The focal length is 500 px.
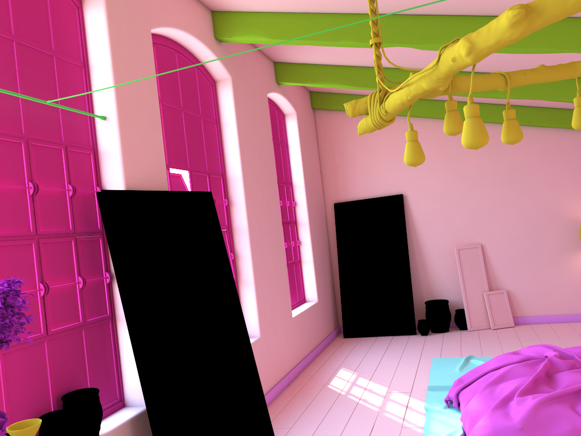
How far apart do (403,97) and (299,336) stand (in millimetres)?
4756

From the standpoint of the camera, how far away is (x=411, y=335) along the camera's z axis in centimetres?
774

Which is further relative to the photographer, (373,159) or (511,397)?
(373,159)

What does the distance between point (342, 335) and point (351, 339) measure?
1.35 feet

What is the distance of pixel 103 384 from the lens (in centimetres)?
337

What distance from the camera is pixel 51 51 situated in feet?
10.7

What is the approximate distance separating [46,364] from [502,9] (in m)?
4.27

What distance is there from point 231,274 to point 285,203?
3220 mm

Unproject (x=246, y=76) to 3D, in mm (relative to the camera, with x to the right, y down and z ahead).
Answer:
(-512, -1717, 5861)

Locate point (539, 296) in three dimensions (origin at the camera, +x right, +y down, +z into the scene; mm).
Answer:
(3750, 1097, 7584)

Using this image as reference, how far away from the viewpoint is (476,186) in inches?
309

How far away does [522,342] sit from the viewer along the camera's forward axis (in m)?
6.64

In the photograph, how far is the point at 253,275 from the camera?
213 inches

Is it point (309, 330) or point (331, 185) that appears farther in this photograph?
point (331, 185)

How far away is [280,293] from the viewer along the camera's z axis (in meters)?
6.11

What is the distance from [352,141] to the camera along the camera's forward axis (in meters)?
8.44

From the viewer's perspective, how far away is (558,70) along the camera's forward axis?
252 centimetres

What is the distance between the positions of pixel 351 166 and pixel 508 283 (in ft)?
10.1

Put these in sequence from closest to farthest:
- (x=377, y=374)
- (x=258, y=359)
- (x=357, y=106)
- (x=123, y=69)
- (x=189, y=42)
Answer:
1. (x=357, y=106)
2. (x=123, y=69)
3. (x=189, y=42)
4. (x=258, y=359)
5. (x=377, y=374)

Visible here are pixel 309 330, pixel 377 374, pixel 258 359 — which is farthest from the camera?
pixel 309 330

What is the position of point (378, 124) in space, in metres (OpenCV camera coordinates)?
(0.46, -0.51, 2.61)

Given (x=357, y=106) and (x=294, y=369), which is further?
(x=294, y=369)

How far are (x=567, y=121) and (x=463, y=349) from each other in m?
3.65
